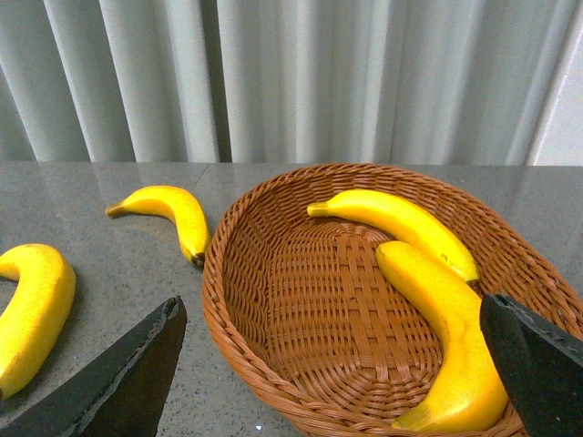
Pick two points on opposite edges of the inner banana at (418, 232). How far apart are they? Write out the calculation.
Actual span ≈ 15.8 cm
Edge pixels: (334, 197), (472, 256)
Span in pixels = √((472 − 334)² + (256 − 197)²) = 150 px
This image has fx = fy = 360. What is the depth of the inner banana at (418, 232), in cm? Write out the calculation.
Distance from the camera = focal length × actual span / span in pixels = 360 × 15.8 / 150 = 37.9 cm
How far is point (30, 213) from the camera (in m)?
0.48
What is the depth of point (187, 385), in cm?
25.7
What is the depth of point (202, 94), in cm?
58.8
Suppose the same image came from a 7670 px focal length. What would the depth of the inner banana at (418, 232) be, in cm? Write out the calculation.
Distance from the camera = focal length × actual span / span in pixels = 7670 × 15.8 / 150 = 807.9 cm
